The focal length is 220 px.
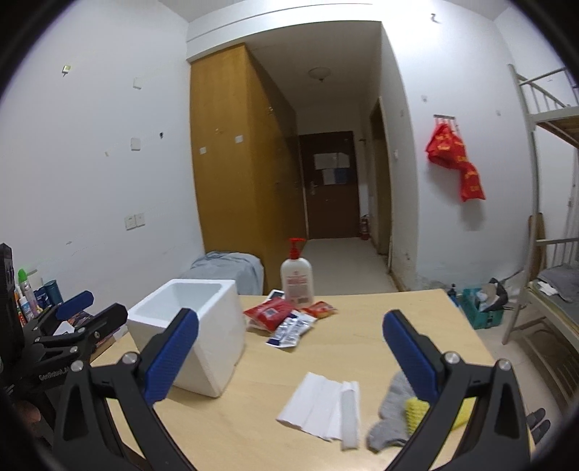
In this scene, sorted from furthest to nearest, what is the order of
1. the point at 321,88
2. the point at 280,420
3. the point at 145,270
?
the point at 321,88
the point at 145,270
the point at 280,420

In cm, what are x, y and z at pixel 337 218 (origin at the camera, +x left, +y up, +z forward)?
(-92.1, 54.3, 421.3)

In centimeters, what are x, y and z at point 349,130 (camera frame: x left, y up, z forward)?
(-111.6, 220.8, 369.8)

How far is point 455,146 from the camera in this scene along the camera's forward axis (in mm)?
1136

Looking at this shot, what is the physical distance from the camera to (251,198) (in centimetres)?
180.0

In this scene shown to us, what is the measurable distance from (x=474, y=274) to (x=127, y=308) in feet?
8.792

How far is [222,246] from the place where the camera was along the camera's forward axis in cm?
198.8

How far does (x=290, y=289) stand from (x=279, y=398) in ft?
1.024

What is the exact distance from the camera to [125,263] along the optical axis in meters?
1.116

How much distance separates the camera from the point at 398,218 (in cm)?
204.0

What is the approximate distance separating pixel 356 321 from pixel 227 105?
6.338 feet

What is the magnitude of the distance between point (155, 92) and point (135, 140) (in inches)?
19.52

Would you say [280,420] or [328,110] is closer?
[280,420]

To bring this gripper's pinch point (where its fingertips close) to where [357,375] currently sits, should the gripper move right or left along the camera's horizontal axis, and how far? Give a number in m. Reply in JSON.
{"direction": "right", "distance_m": 0.124}

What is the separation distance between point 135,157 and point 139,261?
0.713 metres

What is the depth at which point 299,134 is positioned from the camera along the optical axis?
3922mm

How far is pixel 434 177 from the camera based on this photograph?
1.347 meters

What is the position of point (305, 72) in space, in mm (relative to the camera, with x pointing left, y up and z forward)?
(-193, 2226, 2196)

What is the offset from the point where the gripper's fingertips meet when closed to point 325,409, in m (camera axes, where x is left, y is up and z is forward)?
(-0.056, -0.223, 0.153)

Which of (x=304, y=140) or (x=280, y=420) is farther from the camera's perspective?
(x=304, y=140)

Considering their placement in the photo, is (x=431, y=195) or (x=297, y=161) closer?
(x=431, y=195)

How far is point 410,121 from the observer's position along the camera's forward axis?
1.285 meters

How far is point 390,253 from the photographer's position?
7.950 ft

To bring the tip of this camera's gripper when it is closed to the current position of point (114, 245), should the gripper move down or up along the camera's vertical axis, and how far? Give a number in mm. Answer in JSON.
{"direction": "up", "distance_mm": 42}

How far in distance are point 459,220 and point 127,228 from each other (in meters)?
2.399

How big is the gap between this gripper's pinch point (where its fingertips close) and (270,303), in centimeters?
44.8

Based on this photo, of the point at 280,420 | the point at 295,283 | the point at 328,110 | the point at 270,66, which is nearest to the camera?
the point at 280,420
